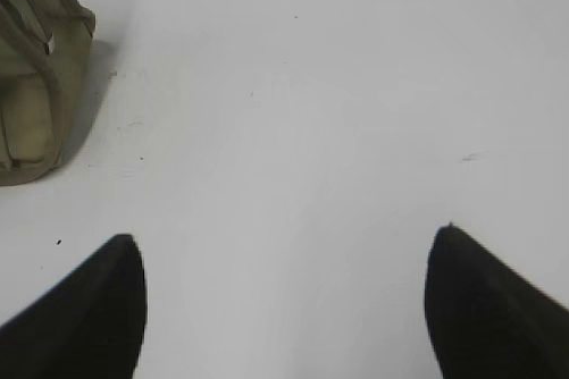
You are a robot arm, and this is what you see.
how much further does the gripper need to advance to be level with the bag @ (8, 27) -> 25.8 centimetres
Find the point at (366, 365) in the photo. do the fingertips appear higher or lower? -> higher
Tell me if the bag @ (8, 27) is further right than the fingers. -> no
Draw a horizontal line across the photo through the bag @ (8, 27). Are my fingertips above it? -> no
